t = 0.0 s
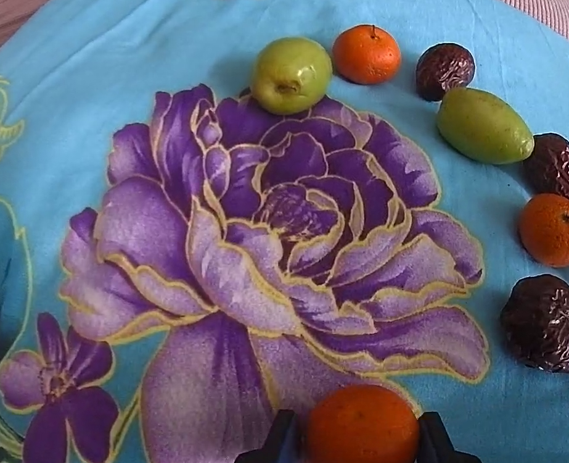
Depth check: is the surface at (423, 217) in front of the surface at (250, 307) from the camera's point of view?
No.
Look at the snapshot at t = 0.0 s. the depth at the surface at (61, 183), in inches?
6.1 inches.
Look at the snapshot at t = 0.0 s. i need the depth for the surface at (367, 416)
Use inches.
3.7 inches.
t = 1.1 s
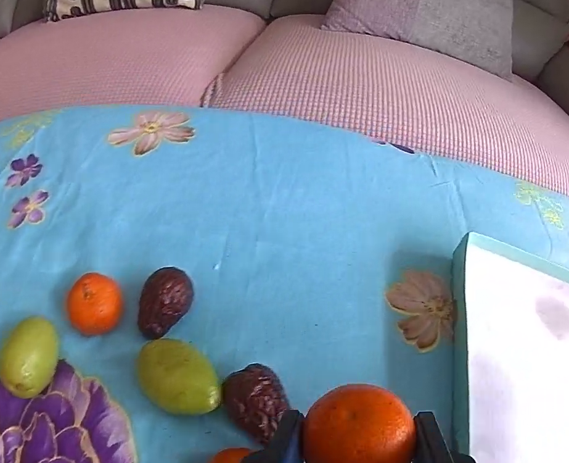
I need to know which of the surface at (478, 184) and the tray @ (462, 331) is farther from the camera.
The surface at (478, 184).
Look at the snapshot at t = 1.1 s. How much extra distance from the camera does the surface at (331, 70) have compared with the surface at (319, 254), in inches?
9.3 inches.
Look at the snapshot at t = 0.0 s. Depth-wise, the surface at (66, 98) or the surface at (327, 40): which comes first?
The surface at (66, 98).
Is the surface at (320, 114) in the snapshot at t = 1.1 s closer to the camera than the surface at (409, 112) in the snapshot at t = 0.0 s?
No.
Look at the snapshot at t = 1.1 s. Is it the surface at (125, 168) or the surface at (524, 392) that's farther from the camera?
The surface at (125, 168).
